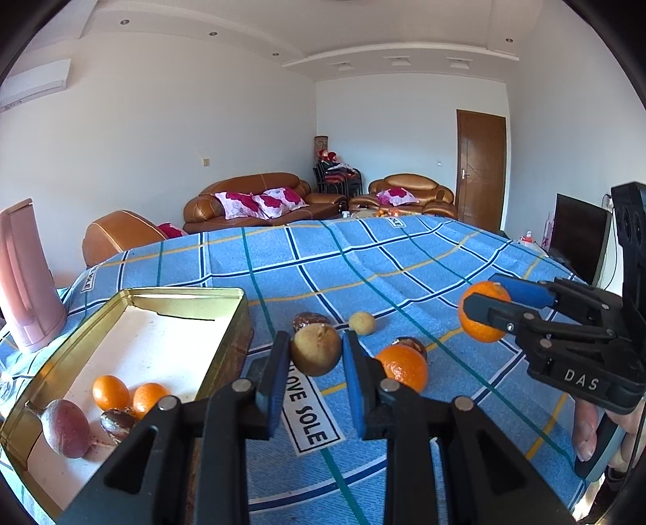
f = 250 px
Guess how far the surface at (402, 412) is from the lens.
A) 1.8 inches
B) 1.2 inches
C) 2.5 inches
C
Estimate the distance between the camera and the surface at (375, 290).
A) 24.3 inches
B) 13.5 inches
B
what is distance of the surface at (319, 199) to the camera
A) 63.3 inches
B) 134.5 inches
B
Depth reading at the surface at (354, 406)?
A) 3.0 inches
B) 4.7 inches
A
